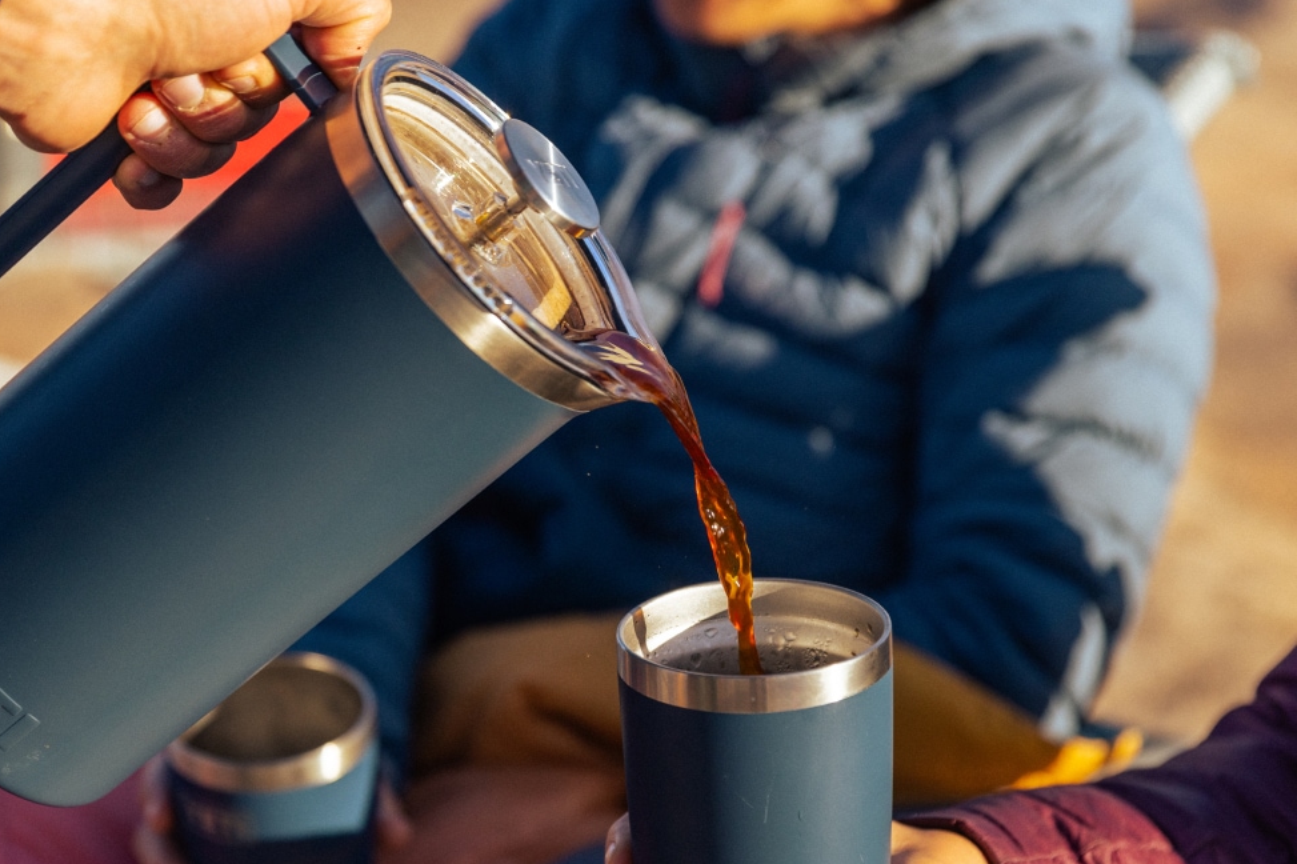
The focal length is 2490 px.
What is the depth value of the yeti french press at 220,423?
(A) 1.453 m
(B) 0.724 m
B
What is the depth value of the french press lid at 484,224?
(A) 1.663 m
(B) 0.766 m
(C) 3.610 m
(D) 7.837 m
B
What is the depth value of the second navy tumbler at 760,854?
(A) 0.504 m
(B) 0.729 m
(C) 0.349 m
B
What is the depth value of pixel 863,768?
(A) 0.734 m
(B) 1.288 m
A
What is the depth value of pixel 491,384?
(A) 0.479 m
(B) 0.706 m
B
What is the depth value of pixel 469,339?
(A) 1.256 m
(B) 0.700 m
B
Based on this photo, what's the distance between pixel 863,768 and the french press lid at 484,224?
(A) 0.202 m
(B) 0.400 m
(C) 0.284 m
A
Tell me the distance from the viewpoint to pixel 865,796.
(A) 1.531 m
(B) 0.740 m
B
